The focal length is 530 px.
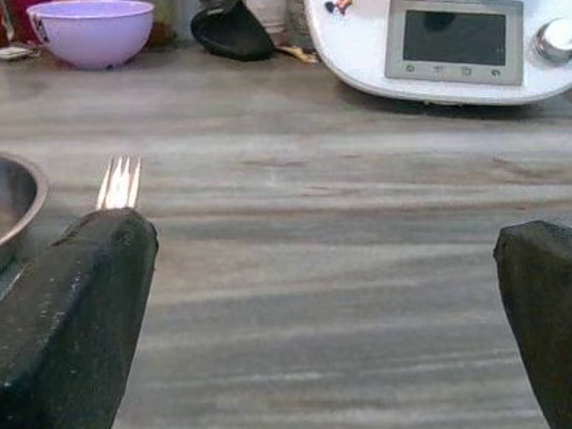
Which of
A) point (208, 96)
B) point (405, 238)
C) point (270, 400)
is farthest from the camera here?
point (208, 96)

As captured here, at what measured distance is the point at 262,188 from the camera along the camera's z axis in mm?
346

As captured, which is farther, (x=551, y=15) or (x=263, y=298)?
(x=551, y=15)

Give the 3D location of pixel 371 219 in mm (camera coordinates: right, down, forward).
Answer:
(50, 2, 313)

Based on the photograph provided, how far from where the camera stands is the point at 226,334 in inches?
8.87

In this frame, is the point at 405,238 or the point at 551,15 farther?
the point at 551,15

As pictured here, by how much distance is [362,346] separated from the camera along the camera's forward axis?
22.0cm

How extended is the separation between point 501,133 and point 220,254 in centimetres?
28.4

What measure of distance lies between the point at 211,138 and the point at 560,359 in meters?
0.365

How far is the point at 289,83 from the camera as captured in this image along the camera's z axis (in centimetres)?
56.4

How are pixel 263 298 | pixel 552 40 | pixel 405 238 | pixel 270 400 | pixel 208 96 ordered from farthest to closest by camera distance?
pixel 208 96, pixel 552 40, pixel 405 238, pixel 263 298, pixel 270 400

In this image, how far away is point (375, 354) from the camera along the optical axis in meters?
0.216

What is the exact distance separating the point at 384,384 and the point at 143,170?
0.235m

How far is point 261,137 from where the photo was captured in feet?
1.401

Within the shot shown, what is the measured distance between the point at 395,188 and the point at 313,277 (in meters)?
0.115

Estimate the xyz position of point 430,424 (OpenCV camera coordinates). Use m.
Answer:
(0.051, 0.073, 0.186)

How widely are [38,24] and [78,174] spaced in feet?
0.993

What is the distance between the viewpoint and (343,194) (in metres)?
0.340

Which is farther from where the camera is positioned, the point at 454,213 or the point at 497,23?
the point at 497,23

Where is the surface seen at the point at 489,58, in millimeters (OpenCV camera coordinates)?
(180, -137, 465)

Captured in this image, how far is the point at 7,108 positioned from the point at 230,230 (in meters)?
0.308

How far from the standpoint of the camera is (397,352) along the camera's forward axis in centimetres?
21.7

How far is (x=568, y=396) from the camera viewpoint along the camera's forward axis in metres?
0.079
